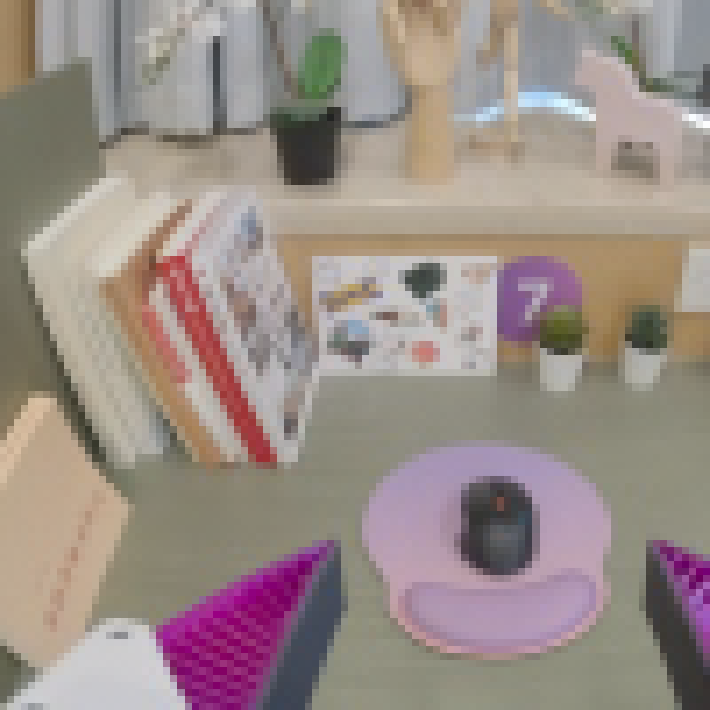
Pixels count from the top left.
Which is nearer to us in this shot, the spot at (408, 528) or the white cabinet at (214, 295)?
not in frame
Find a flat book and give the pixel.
(31, 528)
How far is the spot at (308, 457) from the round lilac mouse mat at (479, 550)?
22.4 cm
